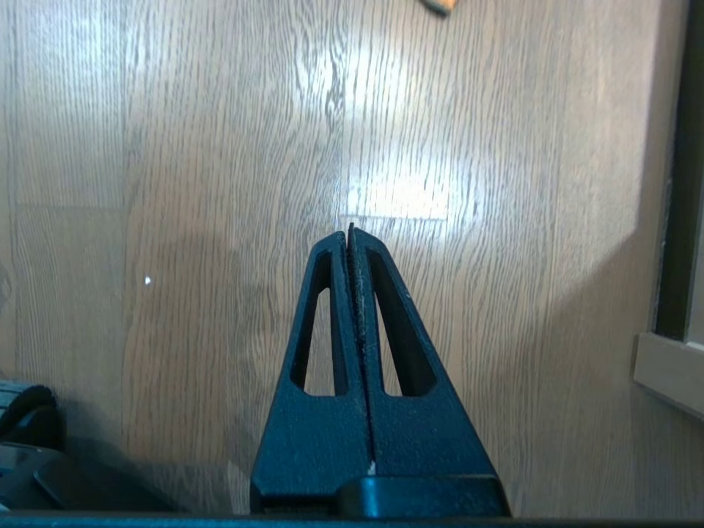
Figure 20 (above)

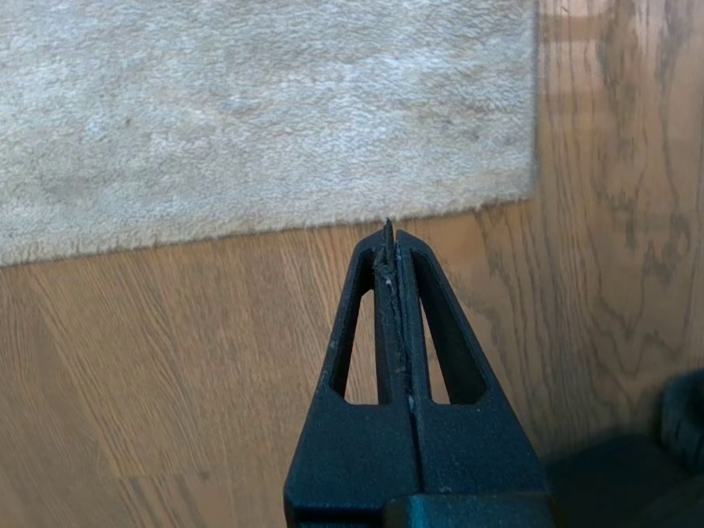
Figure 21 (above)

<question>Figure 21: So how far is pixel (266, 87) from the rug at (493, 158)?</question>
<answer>Pixel (266, 87) and the rug at (493, 158) sit about 196 millimetres from each other.</answer>
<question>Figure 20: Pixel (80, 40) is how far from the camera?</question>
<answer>Pixel (80, 40) is at a depth of 513 millimetres.</answer>
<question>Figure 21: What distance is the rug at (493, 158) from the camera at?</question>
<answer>The estimated depth of the rug at (493, 158) from the camera is 422 millimetres.</answer>
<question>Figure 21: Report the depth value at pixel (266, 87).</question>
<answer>Judging by eye, pixel (266, 87) is 415 millimetres from the camera.</answer>
